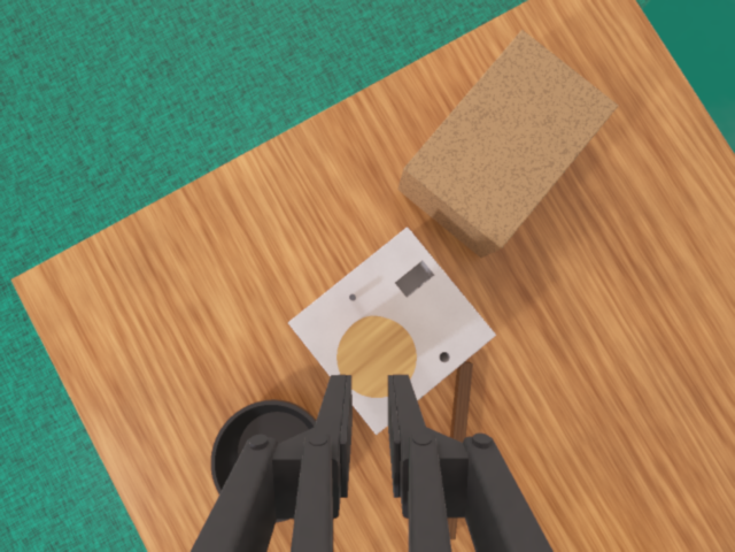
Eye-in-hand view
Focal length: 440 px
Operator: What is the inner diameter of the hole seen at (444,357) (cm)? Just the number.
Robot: 0.7
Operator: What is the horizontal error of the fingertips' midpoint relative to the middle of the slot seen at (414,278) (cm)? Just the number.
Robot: 6.1
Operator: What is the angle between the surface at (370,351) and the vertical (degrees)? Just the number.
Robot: 90
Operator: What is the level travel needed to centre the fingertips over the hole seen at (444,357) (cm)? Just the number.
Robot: 5.1
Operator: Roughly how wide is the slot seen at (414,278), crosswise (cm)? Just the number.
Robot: 1.3
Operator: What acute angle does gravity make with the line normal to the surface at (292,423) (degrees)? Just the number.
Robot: 1
